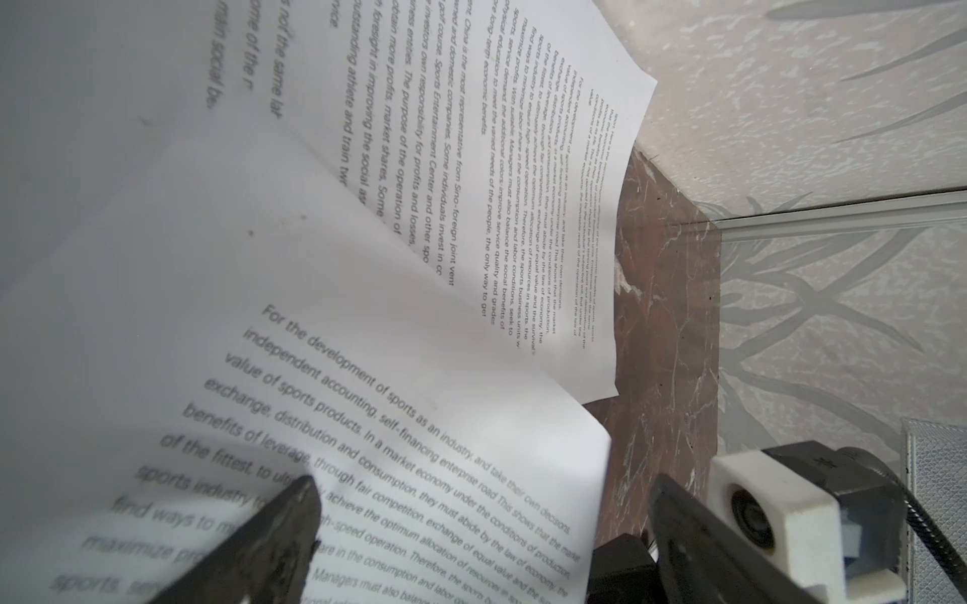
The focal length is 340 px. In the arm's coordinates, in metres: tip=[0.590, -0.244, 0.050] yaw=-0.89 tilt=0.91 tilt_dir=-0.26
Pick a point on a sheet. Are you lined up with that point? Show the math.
Sheet: pixel (236, 345)
Where the gripper would land if lowered straight down: (406, 459)
Gap right in the picture ≈ -0.050 m
Gap up in the picture ≈ 0.040 m
Picture right, in the arm's axes = (cos(yaw), sin(yaw)) = (cos(-0.89), sin(-0.89)) = (0.629, -0.777)
Picture up, in the arm's axes = (-sin(yaw), cos(yaw)) = (0.777, 0.629)
Move = gap right · picture right + gap up · picture up = -0.050 · (0.629, -0.777) + 0.040 · (0.777, 0.629) = (0.000, 0.064) m
Goal = tip + move = (0.590, -0.244) + (0.000, 0.064) = (0.590, -0.180) m
Length of the move = √(0.000² + 0.064²) = 0.064 m
Lined up (within 0.02 m)? 0.064 ≥ 0.02, so no
